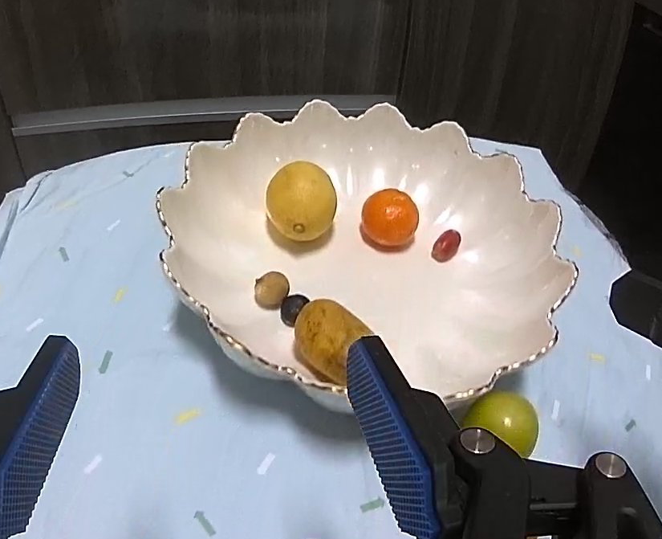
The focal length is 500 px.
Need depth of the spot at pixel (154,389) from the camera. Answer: 0.278 meters
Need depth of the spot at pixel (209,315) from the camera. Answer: 0.256 meters
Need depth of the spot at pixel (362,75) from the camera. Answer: 0.668 meters
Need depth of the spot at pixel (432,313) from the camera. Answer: 0.346 meters
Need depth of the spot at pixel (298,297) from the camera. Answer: 0.324 meters
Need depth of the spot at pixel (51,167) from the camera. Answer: 0.655 meters
